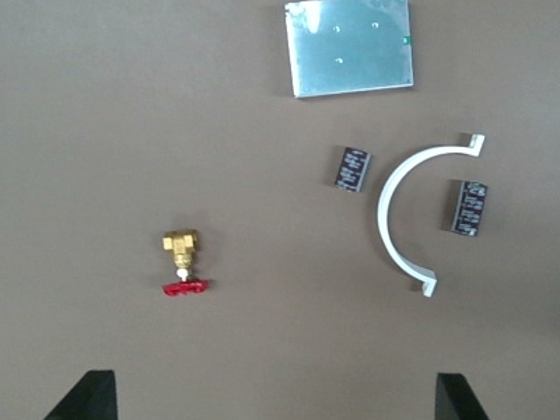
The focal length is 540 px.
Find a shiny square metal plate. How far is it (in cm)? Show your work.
Position in the image: (350, 44)
Opposite edges: (288, 50), (411, 38)
Apparent size = sqrt((411 - 288)^2 + (50 - 38)^2) = 124 px
Actual size ≈ 13.2 cm
Depth = focal length * actual size / apparent size = 540 * 13.2 / 124 = 57.5 cm
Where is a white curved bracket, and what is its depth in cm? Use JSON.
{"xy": [419, 272], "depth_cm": 64.6}
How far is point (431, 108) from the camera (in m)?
0.636
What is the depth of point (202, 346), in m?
0.678
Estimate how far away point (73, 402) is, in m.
0.131
